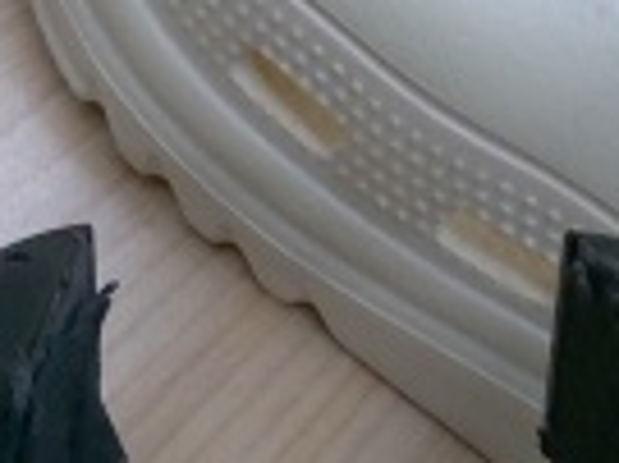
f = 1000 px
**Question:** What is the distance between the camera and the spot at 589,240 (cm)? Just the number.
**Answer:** 10.3

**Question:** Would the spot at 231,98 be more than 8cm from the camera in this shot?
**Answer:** Yes

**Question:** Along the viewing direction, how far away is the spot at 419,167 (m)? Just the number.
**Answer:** 0.138

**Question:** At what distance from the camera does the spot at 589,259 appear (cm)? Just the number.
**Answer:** 9.8

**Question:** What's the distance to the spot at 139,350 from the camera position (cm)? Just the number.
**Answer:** 15.6

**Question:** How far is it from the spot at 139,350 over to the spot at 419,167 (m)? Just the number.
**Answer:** 0.053

